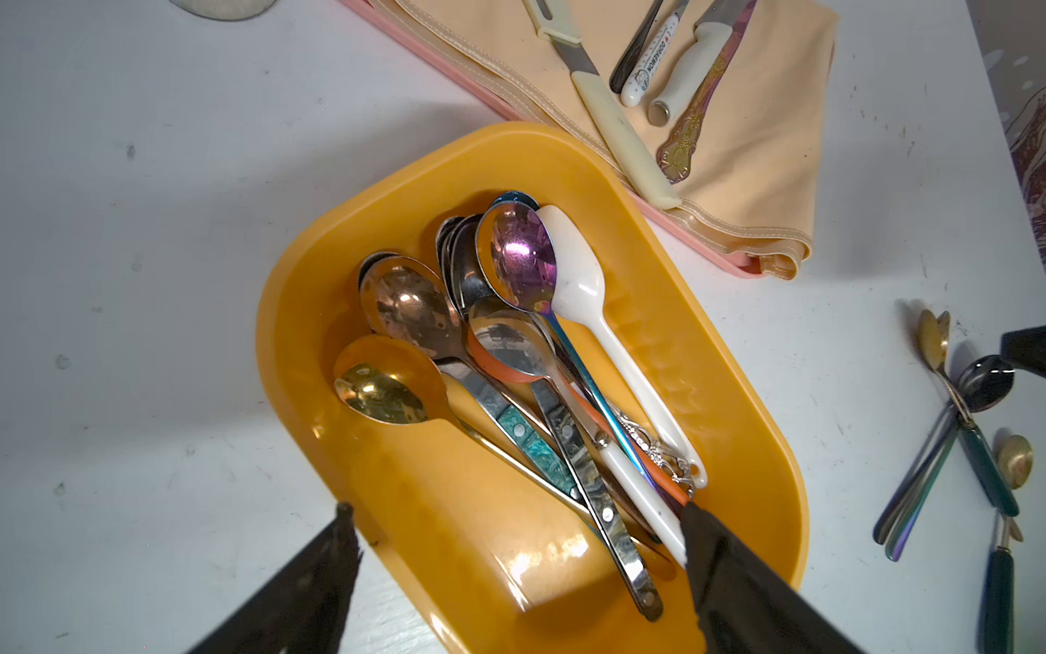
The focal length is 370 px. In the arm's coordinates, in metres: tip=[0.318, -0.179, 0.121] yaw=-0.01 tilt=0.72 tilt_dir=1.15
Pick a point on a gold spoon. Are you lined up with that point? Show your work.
Gold spoon: at (390, 385)
Going straight down, the gripper lands at: (455, 458)
Offset right in the picture ≈ -0.034 m
Offset up in the picture ≈ 0.036 m
Picture right, in the arm's axes = (cos(yaw), sin(yaw)) = (cos(-0.01), sin(-0.01)) = (1.000, -0.010)
Picture up, in the arm's axes = (-sin(yaw), cos(yaw)) = (0.010, 1.000)
Move = offset right · picture right + offset up · picture up = -0.034 · (1.000, -0.010) + 0.036 · (0.010, 1.000) = (-0.034, 0.036) m
Target = tip + move = (0.318, -0.179) + (-0.034, 0.036) = (0.284, -0.143) m
Length of the move = √((-0.034)² + 0.036²) = 0.050 m
Lined up (within 0.02 m)? 0.050 ≥ 0.02, so no
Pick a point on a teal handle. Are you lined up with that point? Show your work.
Teal handle: at (514, 423)
Going straight down, the gripper lands at: (455, 458)
Offset right in the picture ≈ 0.029 m
Offset up in the picture ≈ 0.016 m
Picture right, in the arm's axes = (cos(yaw), sin(yaw)) = (cos(-0.01), sin(-0.01)) = (1.000, -0.010)
Picture up, in the arm's axes = (-sin(yaw), cos(yaw)) = (0.010, 1.000)
Move = offset right · picture right + offset up · picture up = 0.029 · (1.000, -0.010) + 0.016 · (0.010, 1.000) = (0.029, 0.016) m
Target = tip + move = (0.318, -0.179) + (0.029, 0.016) = (0.347, -0.163) m
Length of the move = √(0.029² + 0.016²) = 0.033 m
Lined up (within 0.02 m)? 0.033 ≥ 0.02, so no
